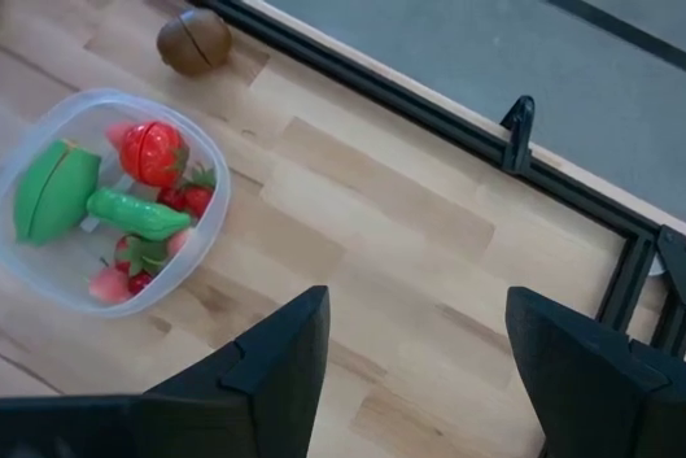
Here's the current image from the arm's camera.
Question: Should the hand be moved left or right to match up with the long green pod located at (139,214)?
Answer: left

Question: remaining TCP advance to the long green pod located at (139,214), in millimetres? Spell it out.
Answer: two hundred nineteen millimetres

